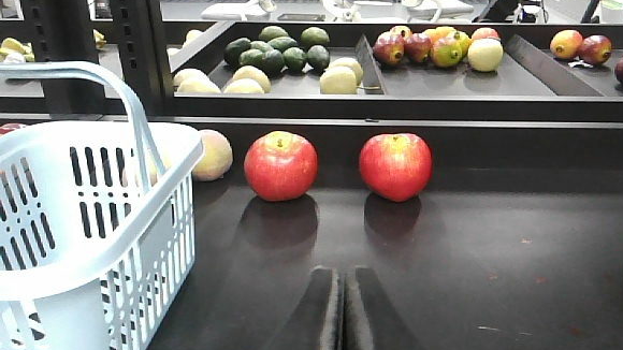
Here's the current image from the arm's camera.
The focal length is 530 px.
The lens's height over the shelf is 34.7 centimeters.
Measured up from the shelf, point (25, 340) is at 9.4 centimeters.
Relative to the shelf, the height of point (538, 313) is 0.0 centimeters.
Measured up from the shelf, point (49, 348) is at 8.6 centimeters.
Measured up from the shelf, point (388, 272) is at 0.0 centimeters.
